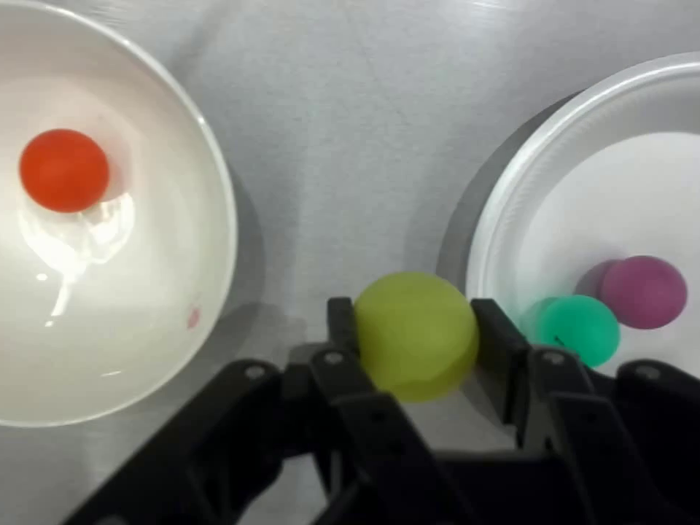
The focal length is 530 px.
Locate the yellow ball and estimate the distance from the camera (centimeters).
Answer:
(418, 346), 15.2 centimeters

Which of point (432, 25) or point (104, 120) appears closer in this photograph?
point (104, 120)

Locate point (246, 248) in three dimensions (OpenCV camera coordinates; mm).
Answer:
(-58, -8, 297)

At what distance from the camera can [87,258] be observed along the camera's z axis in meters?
0.275

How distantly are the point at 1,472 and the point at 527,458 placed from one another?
0.339 metres

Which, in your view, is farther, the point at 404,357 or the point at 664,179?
the point at 664,179

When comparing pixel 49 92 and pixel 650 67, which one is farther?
pixel 650 67

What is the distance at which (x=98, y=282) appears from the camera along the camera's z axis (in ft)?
0.909

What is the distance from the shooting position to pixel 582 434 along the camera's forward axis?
0.095 metres

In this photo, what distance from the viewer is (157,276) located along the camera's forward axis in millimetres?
278

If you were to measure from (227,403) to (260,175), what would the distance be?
199mm

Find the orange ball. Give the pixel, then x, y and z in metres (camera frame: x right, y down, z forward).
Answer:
[64, 170], at (-0.132, -0.042, 0.238)

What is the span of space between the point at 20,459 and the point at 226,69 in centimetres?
26.2

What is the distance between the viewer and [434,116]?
0.960 feet

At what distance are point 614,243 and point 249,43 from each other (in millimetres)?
230

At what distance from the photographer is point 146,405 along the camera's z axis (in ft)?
1.025

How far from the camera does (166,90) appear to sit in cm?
21.1

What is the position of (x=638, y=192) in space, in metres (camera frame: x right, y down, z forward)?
(0.159, -0.039, 0.311)

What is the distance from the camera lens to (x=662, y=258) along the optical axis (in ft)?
1.055
